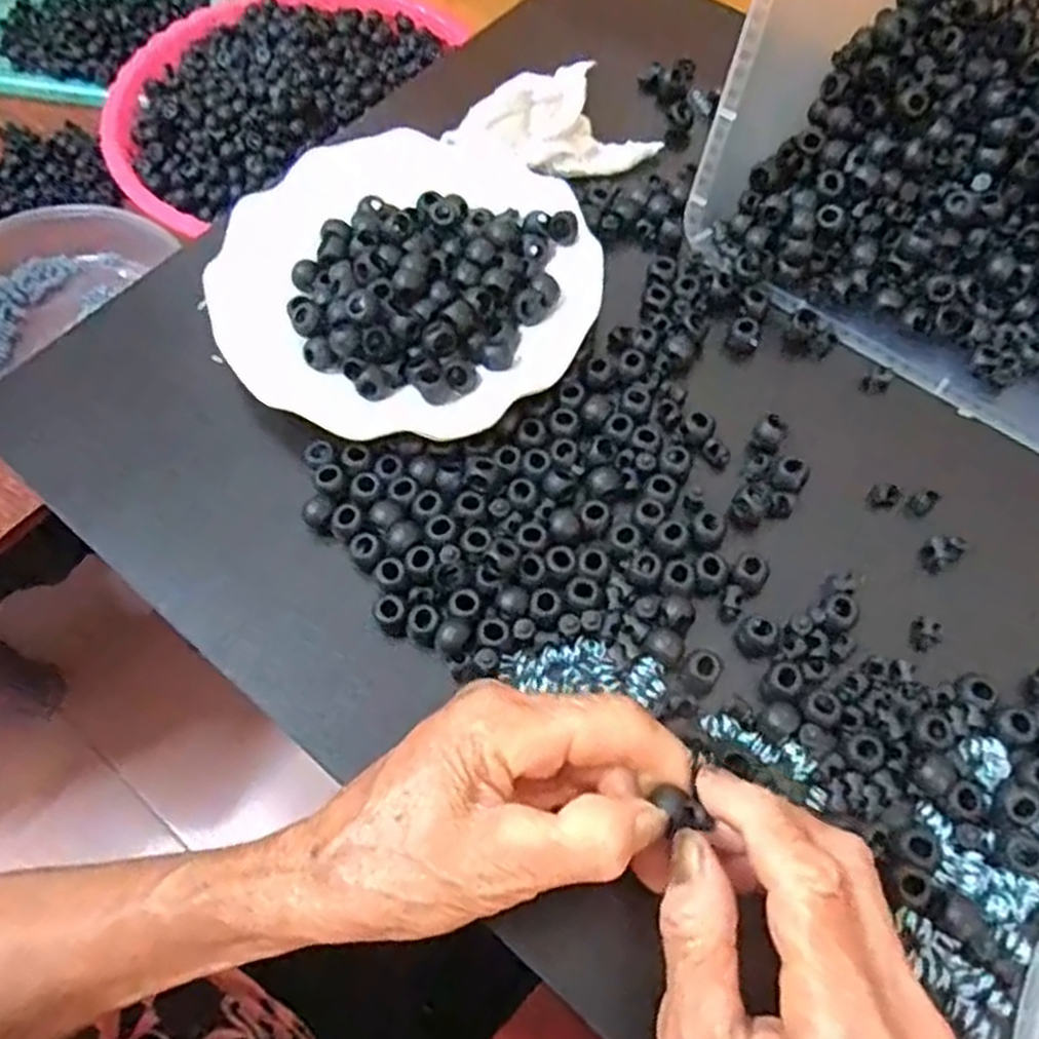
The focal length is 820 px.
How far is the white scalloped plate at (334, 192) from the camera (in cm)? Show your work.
Endpoints: (202, 282), (603, 282)
Actual size ~ 19.3 cm
Size in the image = 603 - 202 = 401 px
Distance = focal length * actual size / size in the image = 820 * 19.3 / 401 = 39.5 cm
